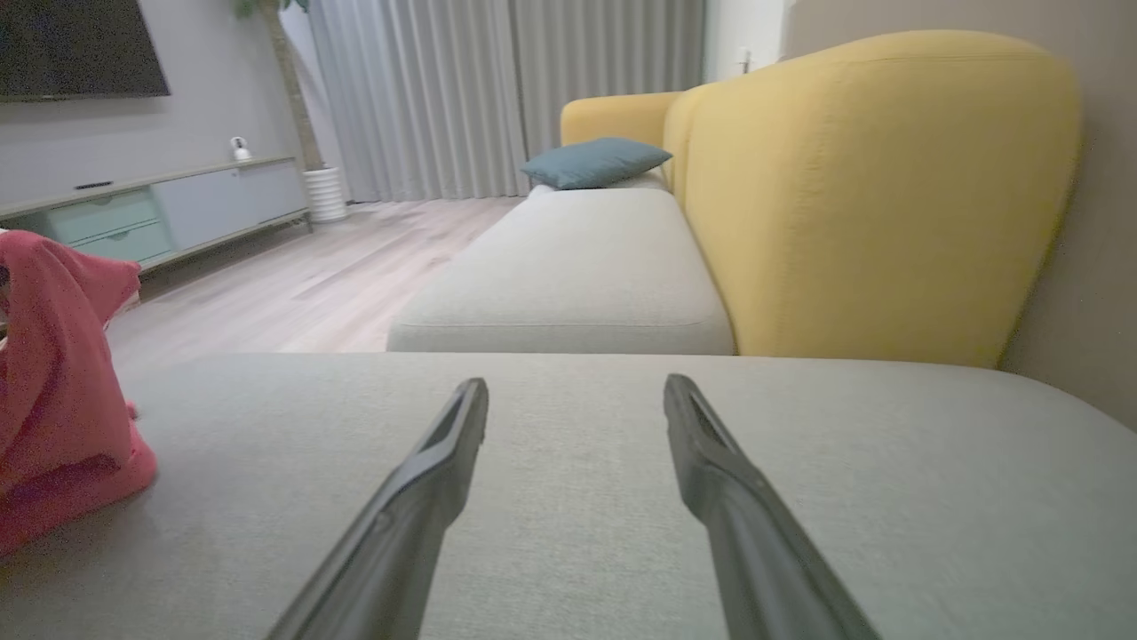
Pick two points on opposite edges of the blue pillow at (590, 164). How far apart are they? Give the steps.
Physical size ≈ 53.1 cm
Opposite edges: (531, 177), (661, 149)
Apparent size = sqrt((661 - 531)^2 + (177 - 149)^2) = 133 px
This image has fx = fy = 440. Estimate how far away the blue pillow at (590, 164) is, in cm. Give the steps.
Depth = focal length * physical size / apparent size = 440 * 53.1 / 133 = 175.7 cm
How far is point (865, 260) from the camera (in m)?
0.496
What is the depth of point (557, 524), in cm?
27.9
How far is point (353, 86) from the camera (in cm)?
354.4
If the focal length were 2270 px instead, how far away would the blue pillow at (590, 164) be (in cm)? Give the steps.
Depth = focal length * physical size / apparent size = 2270 * 53.1 / 133 = 906.3 cm
